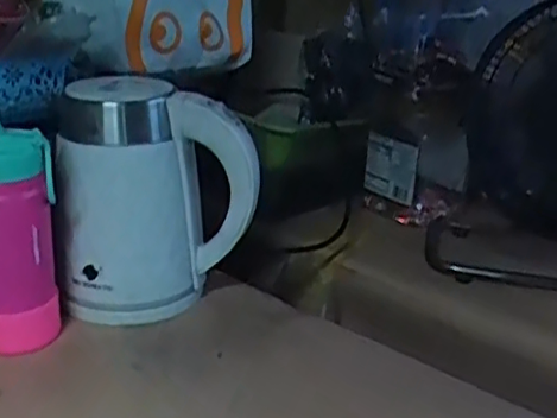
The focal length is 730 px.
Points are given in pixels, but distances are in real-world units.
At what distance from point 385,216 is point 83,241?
48.8 centimetres

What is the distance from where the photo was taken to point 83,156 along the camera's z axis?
2.170 feet

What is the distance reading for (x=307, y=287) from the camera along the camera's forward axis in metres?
0.934

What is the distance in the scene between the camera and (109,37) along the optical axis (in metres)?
0.793

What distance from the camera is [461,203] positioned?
1.006m

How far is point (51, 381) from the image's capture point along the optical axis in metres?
0.593

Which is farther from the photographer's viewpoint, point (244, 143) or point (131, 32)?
point (131, 32)

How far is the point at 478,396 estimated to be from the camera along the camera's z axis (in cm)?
61.0

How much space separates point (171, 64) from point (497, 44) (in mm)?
356

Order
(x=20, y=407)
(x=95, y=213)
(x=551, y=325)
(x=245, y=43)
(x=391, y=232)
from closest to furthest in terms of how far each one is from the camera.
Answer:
(x=20, y=407) < (x=95, y=213) < (x=551, y=325) < (x=245, y=43) < (x=391, y=232)

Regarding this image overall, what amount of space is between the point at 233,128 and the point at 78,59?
256 mm

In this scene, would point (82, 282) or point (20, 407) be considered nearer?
point (20, 407)

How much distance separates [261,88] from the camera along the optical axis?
3.823 feet

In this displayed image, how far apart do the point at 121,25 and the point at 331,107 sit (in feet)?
1.121

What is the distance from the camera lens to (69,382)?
1.950 ft

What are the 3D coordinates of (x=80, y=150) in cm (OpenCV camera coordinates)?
(-18.2, -5.4, 66.2)

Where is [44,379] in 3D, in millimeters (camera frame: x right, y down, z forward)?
(-193, 141, 596)

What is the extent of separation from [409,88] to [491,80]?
140mm

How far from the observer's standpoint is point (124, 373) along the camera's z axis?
614mm

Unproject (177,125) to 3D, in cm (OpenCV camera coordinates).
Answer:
(-9.3, -7.7, 67.2)

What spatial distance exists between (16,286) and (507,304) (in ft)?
1.626

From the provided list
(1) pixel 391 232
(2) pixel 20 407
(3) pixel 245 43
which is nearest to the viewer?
(2) pixel 20 407
